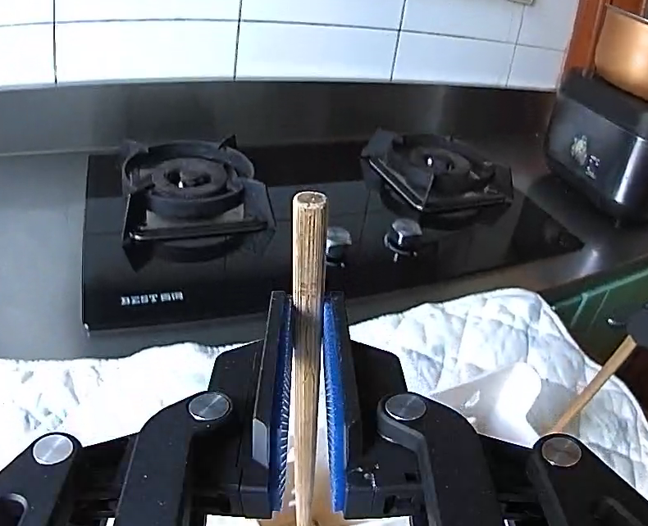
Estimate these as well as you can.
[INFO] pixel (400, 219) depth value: 27.7 inches.
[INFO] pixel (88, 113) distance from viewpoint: 30.6 inches.
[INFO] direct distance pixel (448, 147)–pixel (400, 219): 10.6 inches.
